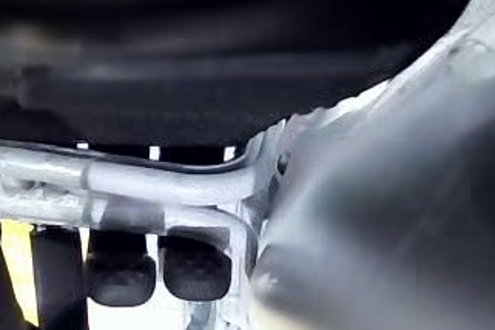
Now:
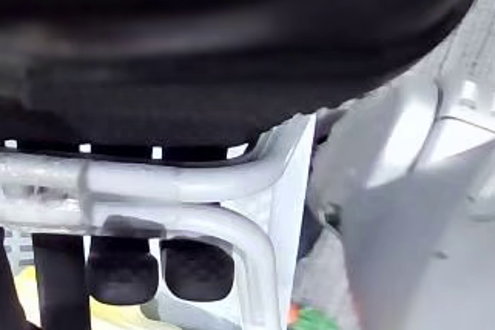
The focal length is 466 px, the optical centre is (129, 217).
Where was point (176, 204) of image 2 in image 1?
moved
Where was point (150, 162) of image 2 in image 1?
moved
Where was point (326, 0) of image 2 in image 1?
on the gripper
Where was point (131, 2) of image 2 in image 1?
on the gripper
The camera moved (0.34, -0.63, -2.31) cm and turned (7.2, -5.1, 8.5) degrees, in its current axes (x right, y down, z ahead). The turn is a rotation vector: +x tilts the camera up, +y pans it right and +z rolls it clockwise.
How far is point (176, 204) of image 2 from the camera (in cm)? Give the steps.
In image 1: it moved, so can't triangulate
Estimated depth ≈ 8.7 cm
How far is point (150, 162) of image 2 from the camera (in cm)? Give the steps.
In image 1: it moved, so can't triangulate
Estimated depth ≈ 8.3 cm
